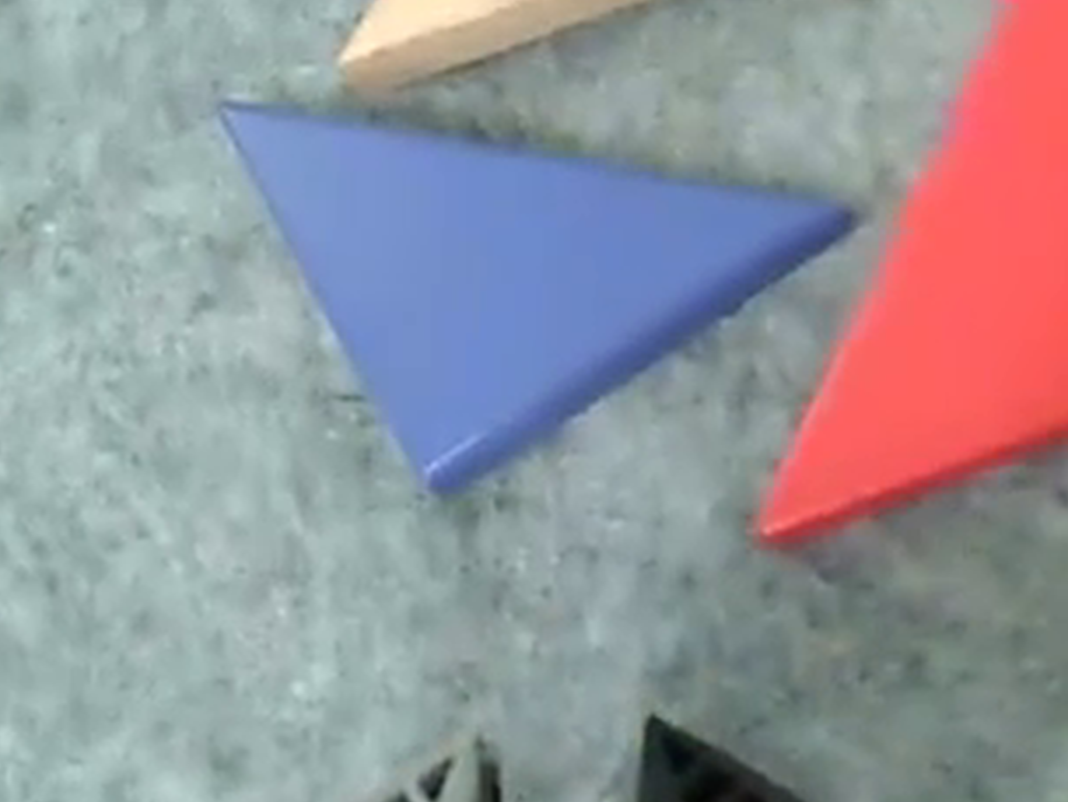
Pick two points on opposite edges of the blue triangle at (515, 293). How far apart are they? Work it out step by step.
True size ≈ 3.3 cm
Edge pixels: (485, 476), (539, 151)
Apparent size = sqrt((539 - 485)^2 + (476 - 151)^2) = 329 px
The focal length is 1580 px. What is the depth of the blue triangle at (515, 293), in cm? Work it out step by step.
Distance from the camera = focal length * true size / apparent size = 1580 * 3.3 / 329 = 15.8 cm
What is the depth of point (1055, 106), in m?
0.143
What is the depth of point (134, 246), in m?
0.179
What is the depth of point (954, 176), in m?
0.145
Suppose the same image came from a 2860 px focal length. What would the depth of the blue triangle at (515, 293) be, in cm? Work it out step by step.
Distance from the camera = focal length * true size / apparent size = 2860 * 3.3 / 329 = 28.7 cm
